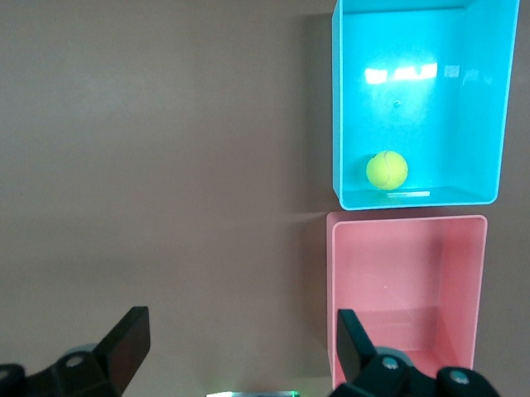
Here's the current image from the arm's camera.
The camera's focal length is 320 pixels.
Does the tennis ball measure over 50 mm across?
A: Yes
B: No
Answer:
A
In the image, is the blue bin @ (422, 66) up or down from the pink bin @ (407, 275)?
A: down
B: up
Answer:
B
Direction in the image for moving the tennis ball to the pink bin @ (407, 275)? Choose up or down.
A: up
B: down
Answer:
B
